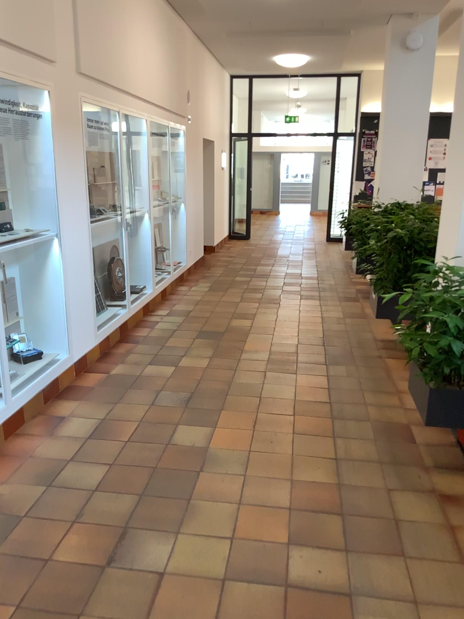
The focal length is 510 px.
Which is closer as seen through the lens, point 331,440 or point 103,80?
point 331,440

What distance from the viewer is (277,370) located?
4246 mm

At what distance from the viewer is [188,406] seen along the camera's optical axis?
3.61 m

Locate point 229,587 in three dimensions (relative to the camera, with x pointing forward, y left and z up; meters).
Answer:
(2.04, 0.01, -1.14)

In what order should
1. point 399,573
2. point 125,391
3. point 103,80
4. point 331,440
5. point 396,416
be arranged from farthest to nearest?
point 103,80, point 125,391, point 396,416, point 331,440, point 399,573

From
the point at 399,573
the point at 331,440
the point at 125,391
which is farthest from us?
the point at 125,391

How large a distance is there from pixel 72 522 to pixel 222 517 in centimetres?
71

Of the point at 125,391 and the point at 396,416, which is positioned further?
the point at 125,391

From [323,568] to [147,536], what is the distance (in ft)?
2.59

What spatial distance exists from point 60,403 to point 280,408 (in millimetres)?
1537

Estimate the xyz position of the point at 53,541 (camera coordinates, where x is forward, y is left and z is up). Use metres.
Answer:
(2.29, 0.79, -1.07)

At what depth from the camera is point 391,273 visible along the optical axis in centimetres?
450

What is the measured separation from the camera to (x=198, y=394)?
380cm

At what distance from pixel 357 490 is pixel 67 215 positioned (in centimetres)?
276

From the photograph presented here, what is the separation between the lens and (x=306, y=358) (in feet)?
14.7

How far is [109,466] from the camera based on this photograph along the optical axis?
287 centimetres

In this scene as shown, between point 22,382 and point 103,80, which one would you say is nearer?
point 22,382

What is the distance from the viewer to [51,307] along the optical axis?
3.94m

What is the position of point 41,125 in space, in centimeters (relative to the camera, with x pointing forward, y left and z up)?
(360, 134, 124)

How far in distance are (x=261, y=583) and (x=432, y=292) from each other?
5.38ft

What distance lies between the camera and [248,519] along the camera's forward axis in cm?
245

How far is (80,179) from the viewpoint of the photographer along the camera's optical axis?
3906mm

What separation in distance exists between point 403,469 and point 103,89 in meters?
3.74
